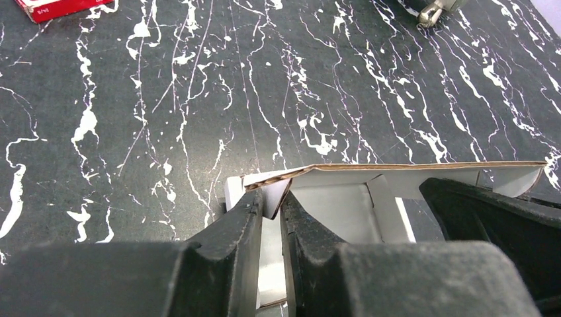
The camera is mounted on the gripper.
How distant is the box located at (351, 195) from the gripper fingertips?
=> approximately 10.7 cm
